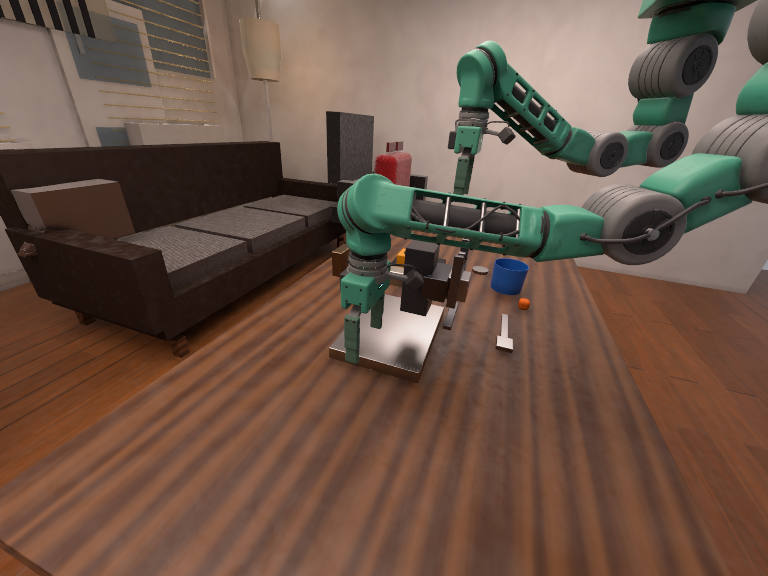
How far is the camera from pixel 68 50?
8.101 ft

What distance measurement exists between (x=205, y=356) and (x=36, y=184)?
1.97 m

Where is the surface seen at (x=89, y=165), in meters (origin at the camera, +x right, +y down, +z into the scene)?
(-1.788, -0.744, 1.932)

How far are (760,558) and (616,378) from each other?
3.967ft

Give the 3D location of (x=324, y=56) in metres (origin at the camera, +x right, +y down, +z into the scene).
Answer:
(-0.663, -2.579, 3.543)

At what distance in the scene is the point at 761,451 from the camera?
4.988ft

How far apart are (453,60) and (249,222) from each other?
2.55 meters

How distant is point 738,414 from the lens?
1.72 m

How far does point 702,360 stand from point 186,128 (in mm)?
4840

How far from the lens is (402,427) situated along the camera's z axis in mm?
542

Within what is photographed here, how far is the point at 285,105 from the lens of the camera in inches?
154.44

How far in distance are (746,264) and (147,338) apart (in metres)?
5.11

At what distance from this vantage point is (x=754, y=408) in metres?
1.77

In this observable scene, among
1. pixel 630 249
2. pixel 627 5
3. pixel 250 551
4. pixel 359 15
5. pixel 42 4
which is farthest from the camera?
pixel 359 15

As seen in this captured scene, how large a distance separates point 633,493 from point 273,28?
3.94 m

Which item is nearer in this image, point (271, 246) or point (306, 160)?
point (271, 246)

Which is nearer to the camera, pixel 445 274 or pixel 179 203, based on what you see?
pixel 445 274

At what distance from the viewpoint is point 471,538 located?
40.0 centimetres

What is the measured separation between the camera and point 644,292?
304.3 centimetres

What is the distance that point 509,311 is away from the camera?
914 mm

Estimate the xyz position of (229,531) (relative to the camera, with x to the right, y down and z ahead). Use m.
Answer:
(-0.191, 0.300, 0.392)

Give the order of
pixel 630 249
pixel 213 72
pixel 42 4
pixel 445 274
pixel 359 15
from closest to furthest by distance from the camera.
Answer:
pixel 630 249 → pixel 445 274 → pixel 42 4 → pixel 359 15 → pixel 213 72

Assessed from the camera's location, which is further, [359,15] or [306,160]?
[306,160]
